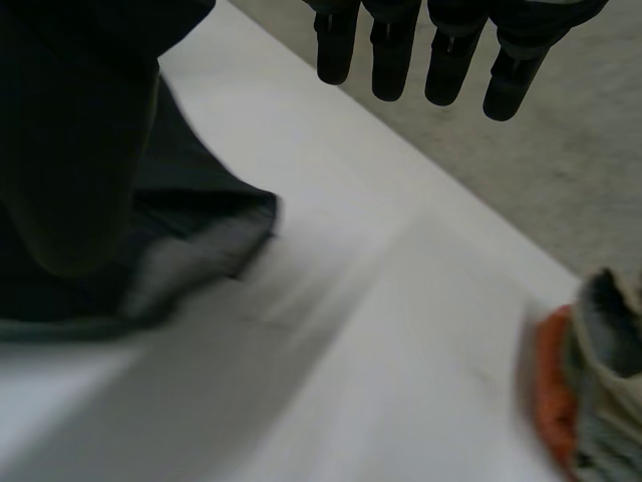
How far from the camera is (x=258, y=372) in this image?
25.3cm

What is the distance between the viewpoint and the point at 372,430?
0.262 meters

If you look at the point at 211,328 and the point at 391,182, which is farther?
the point at 391,182

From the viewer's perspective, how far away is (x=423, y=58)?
0.624 metres

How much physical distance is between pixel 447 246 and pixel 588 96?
29.6 centimetres

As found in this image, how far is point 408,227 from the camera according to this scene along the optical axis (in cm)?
46.4

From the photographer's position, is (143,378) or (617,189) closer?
(143,378)

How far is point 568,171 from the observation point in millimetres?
577

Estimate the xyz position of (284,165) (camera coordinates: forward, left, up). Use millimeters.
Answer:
(433, 36, 79)

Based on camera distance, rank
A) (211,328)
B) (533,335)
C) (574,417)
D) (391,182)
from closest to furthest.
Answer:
(211,328) → (574,417) → (533,335) → (391,182)

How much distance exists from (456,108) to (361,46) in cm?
19.4

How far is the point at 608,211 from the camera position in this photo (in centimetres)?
56.9

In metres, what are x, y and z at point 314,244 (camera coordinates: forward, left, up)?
(0.365, 0.003, -0.006)

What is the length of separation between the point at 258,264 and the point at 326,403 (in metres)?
0.117

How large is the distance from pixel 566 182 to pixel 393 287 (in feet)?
1.271

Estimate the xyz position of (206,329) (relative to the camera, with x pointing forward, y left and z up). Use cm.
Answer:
(25.6, 7.2, -6.0)

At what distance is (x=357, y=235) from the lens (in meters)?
0.405

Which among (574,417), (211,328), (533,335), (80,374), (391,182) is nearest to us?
(80,374)

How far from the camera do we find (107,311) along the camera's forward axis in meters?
0.223

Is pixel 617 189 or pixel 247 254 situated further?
pixel 617 189

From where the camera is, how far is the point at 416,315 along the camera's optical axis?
1.189ft

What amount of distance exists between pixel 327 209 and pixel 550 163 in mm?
388

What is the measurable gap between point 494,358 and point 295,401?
218mm
